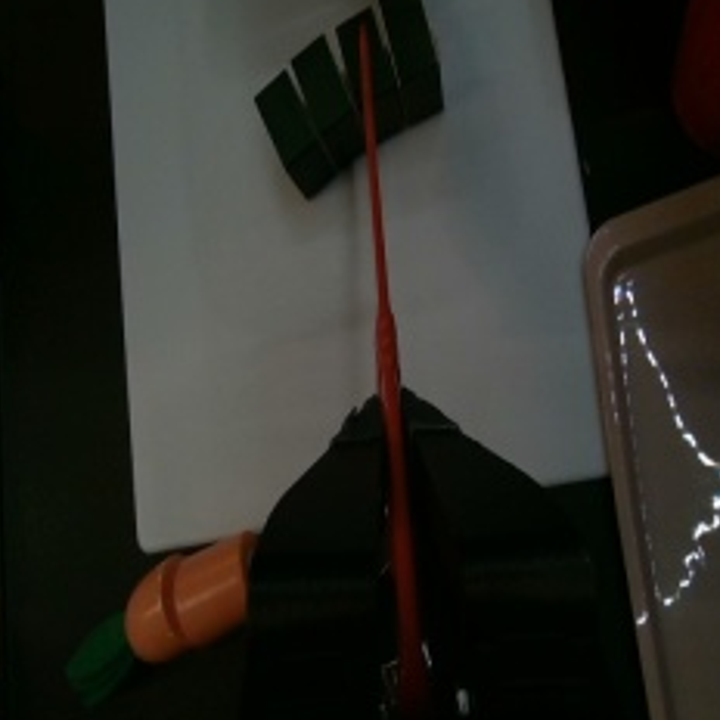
### Is the spot at pixel (23, 597) more than 8 inches from where the picture was taken? True or false?
True

### Which is at less depth: the spot at pixel (88, 647) or the spot at pixel (662, 243)?
The spot at pixel (662, 243)

### How far from the camera would you say the spot at pixel (29, 569) is? Give it in inches.
Approximately 12.4 inches

### How far is the toy carrot at (172, 603) from where the picture was taken? Give it in inches.
Approximately 9.8 inches

### Tell me how far into the scene the pink tray at (681, 401) sits, measured from the camera. Give it in inches.
Approximately 8.9 inches

### Out of the spot at pixel (271, 265) and the spot at pixel (491, 488), which one is the farther away?
The spot at pixel (271, 265)

